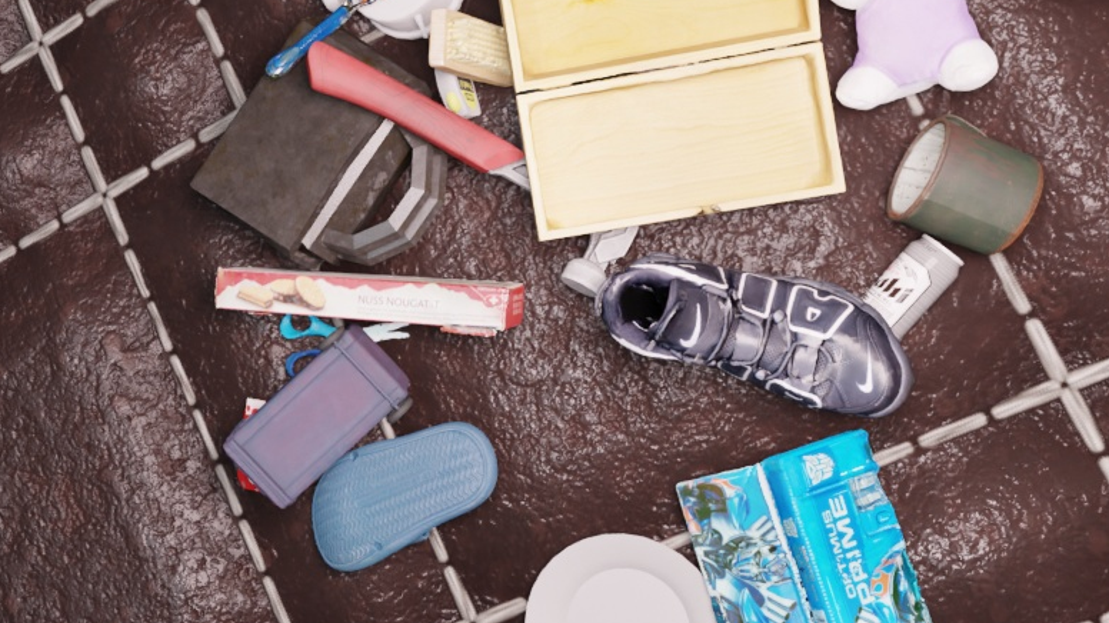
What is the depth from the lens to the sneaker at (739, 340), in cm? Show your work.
Edges: (600, 289), (912, 386)
True size across the view ≈ 25.3 cm
Apparent size = sqrt((912 - 600)^2 + (386 - 289)^2) = 327 px
Focal length ≈ 1310 px
Depth = focal length * true size / apparent size = 1310 * 25.3 / 327 = 101.4 cm
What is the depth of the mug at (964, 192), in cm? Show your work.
Edges: (902, 156), (1029, 223)
True size across the view ≈ 11.0 cm
Apparent size = sqrt((1029 - 902)^2 + (223 - 156)^2) = 144 px
Depth = focal length * true size / apparent size = 1310 * 11.0 / 144 = 100.1 cm
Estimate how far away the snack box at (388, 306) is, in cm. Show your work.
Edges: (215, 293), (524, 310)
True size across the view ≈ 27.9 cm
Apparent size = sqrt((524 - 215)^2 + (310 - 293)^2) = 309 px
Depth = focal length * true size / apparent size = 1310 * 27.9 / 309 = 118.3 cm
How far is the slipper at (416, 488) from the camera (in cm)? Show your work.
Edges: (313, 533), (491, 442)
True size across the view ≈ 18.1 cm
Apparent size = sqrt((491 - 313)^2 + (533 - 442)^2) = 200 px
Depth = focal length * true size / apparent size = 1310 * 18.1 / 200 = 118.6 cm
